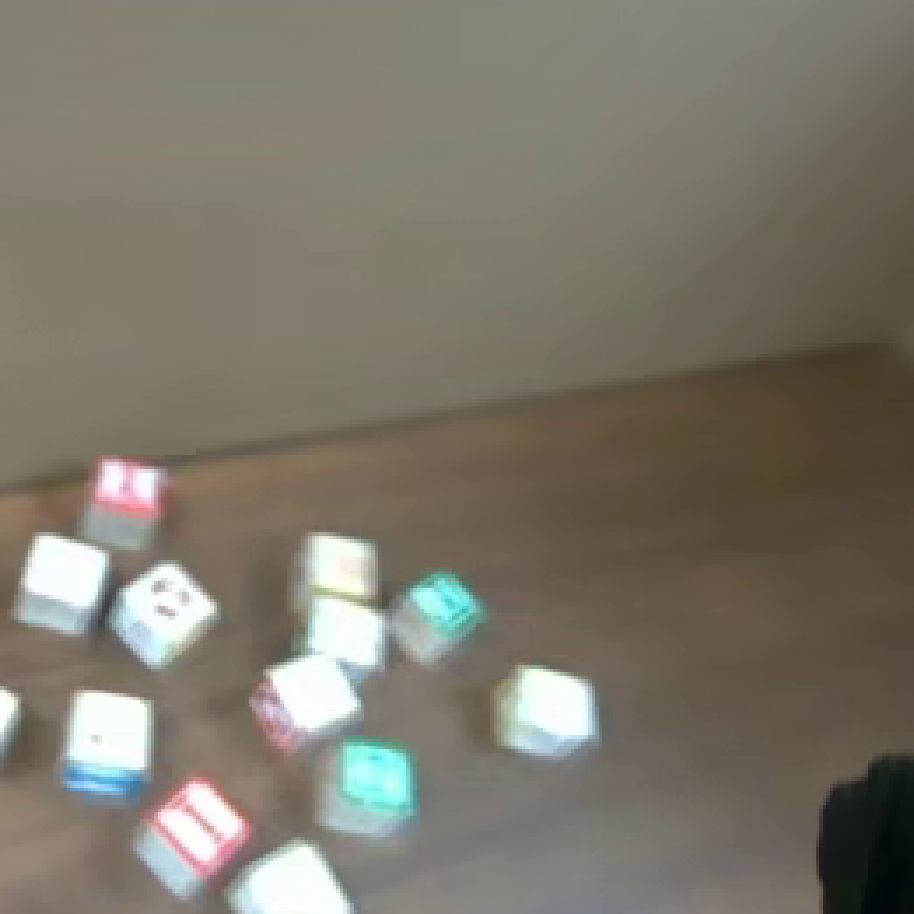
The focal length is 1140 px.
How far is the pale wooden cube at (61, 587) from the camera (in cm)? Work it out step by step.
True size ~ 4.0 cm
Edges: (51, 629), (73, 541)
Size in the image = sqrt((73 - 51)**2 + (629 - 541)**2) = 91 px
Distance = focal length * true size / size in the image = 1140 * 4.0 / 91 = 50.1 cm
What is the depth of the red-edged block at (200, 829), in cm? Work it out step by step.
True size ~ 4.0 cm
Edges: (156, 874), (228, 802)
Size in the image = sqrt((228 - 156)**2 + (874 - 802)**2) = 102 px
Distance = focal length * true size / size in the image = 1140 * 4.0 / 102 = 44.7 cm
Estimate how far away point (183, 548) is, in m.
0.572
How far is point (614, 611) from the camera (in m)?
0.639
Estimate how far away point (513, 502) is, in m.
0.666
